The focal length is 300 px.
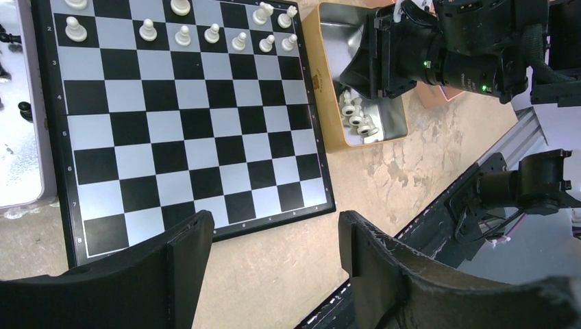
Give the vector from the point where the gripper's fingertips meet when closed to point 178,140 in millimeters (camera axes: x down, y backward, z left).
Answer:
(-52, -153, 111)

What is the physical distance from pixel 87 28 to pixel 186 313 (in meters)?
0.294

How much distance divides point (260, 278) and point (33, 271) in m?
0.207

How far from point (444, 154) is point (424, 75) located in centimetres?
26.3

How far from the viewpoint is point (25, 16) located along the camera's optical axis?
9.50 inches

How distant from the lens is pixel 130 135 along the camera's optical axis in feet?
0.922

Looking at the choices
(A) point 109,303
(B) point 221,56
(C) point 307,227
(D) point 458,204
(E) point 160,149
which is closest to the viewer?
(A) point 109,303

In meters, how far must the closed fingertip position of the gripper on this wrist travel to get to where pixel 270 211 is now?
0.192

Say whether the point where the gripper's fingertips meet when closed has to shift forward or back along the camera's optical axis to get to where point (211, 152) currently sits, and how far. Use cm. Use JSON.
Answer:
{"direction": "forward", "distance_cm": 16.6}

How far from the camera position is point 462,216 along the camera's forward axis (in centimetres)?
49.8

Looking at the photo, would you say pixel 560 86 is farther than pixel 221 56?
No

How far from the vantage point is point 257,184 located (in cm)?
33.4

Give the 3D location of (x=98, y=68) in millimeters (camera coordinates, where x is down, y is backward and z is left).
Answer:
(-93, -275, 186)

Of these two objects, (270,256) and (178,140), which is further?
(270,256)

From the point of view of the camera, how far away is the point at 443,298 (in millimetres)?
53

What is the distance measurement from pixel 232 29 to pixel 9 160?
24.9 centimetres

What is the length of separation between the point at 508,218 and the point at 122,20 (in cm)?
64.2

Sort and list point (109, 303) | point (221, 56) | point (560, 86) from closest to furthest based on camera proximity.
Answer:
point (109, 303) → point (560, 86) → point (221, 56)

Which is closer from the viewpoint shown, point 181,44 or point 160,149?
point 160,149

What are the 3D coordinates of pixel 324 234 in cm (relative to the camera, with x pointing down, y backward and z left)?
(8.7, -38.5, -3.9)

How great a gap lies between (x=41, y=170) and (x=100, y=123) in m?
0.066

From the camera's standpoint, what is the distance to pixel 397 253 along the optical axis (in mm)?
90

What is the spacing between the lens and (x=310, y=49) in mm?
382

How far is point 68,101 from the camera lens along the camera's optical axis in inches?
10.30

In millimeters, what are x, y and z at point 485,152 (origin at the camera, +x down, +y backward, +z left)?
(-29, -578, -377)

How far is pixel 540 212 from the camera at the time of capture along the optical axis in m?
0.436

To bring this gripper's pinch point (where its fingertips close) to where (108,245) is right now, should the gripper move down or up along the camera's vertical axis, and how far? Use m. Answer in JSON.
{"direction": "down", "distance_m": 0.045}
